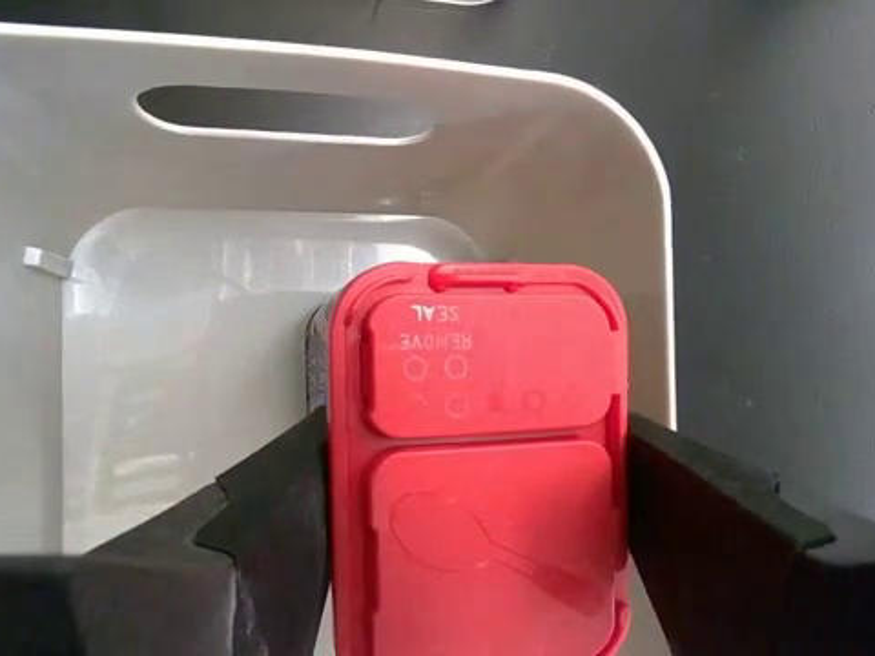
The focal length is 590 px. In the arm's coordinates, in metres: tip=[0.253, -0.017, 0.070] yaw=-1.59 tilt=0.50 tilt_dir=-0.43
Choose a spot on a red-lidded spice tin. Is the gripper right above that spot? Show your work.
Red-lidded spice tin: at (478, 438)
Where the gripper would land: (487, 434)
Offset right in the image ≈ -0.010 m
Offset up in the image ≈ 0.001 m
Image right, in the arm's axes = (cos(yaw), sin(yaw)) = (cos(-1.59), sin(-1.59)) = (-0.019, -1.000)
Image up, in the arm's axes = (-sin(yaw), cos(yaw)) = (1.000, -0.019)
Move = offset right × image right + offset up × image up = -0.010 × (-0.019, -1.000) + 0.001 × (1.000, -0.019) = (0.001, 0.010) m
Goal = tip + move = (0.253, -0.017) + (0.001, 0.010) = (0.254, -0.007) m
Distance to move = √(0.001² + 0.010²) = 0.010 m
Lined up (within 0.02 m)? 0.010 < 0.02, so yes
